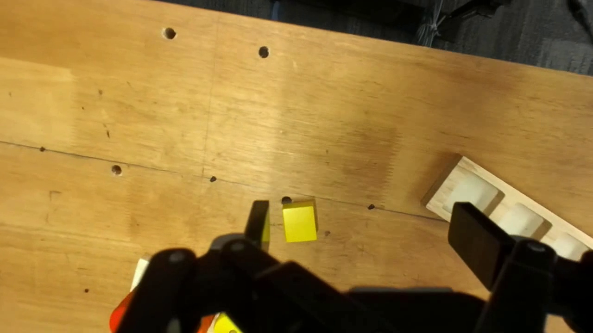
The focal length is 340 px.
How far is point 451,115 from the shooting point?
11.27 inches

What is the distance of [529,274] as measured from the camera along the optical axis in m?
0.094

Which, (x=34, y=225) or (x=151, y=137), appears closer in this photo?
(x=151, y=137)

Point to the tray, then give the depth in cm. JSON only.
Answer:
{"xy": [520, 217], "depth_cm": 29.9}

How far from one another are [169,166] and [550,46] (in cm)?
121.3

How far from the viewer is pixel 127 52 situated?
28.7 cm

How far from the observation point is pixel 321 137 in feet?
0.969

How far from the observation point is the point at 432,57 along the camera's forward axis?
10.89 inches

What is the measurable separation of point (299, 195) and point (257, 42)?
0.136 meters

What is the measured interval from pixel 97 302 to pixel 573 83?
47.9cm

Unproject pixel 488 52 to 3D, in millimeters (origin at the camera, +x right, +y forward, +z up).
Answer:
(590, 1055, 359)

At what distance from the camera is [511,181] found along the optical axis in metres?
0.296

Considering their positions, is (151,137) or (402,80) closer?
(402,80)

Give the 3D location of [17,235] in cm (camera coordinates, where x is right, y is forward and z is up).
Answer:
(-27.3, 33.1, -6.5)

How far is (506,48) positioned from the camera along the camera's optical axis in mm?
1050

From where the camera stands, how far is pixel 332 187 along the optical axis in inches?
12.01

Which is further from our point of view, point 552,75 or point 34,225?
point 34,225

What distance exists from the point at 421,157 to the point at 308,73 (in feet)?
0.400
